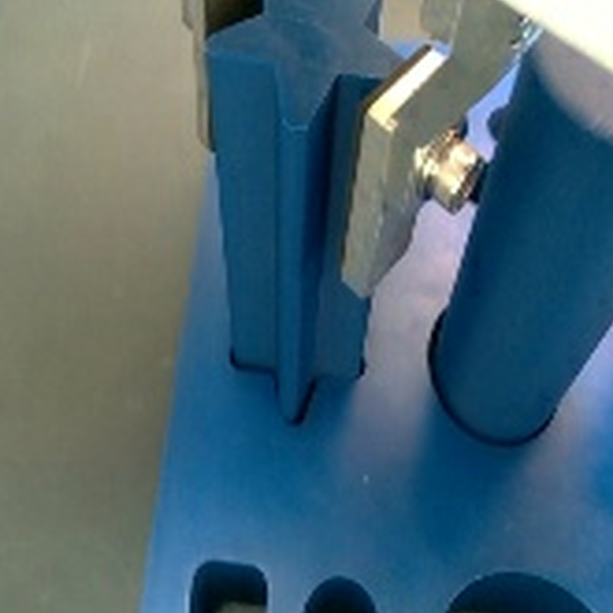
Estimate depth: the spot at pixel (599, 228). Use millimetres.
Approximately 135 millimetres.
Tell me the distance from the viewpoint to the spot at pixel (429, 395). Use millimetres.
Looks like 208 millimetres.
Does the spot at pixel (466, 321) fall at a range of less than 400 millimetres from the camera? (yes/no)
yes
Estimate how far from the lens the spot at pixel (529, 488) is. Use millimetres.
It's about 198 millimetres away.
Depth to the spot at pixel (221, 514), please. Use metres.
Looks like 0.189 metres.
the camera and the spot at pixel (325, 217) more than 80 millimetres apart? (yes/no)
yes
